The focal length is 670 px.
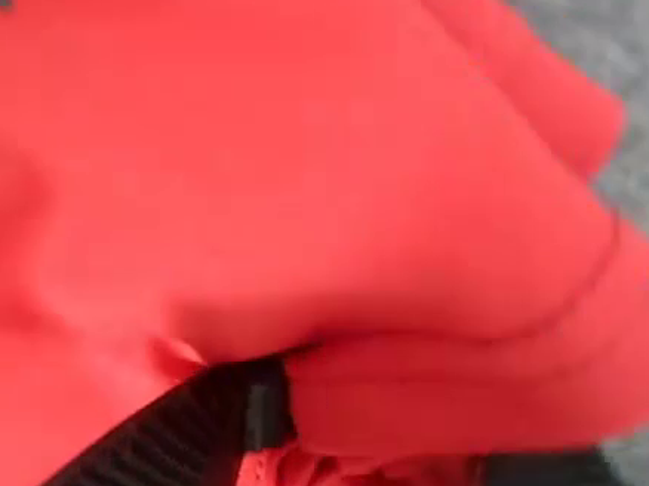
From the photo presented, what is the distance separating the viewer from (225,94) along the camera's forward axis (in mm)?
116

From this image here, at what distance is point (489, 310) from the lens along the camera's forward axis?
0.356 ft

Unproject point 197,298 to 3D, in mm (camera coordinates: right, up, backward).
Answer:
(-24, -10, -125)

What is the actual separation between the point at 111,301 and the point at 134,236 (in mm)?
15

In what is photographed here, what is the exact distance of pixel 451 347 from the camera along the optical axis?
0.373ft

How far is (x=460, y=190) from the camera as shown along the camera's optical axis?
0.11 metres

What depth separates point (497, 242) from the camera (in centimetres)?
10.7

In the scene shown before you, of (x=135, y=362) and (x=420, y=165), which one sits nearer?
(x=420, y=165)

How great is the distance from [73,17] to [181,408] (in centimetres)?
6.9

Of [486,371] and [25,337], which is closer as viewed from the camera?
[486,371]

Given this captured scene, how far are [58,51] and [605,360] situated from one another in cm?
10.5

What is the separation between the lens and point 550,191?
107 mm

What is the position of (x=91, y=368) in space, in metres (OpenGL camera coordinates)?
(-0.047, -0.025, -0.134)

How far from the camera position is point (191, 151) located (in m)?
0.12

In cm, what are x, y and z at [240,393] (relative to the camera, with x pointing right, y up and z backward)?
(-1.5, -2.6, -11.6)

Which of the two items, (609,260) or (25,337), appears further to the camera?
(25,337)

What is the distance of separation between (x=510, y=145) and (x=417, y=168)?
15mm

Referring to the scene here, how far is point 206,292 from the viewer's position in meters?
0.12

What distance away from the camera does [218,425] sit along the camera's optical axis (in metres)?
0.11

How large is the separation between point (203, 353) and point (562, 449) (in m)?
0.07

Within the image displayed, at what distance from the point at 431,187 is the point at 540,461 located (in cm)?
4.5
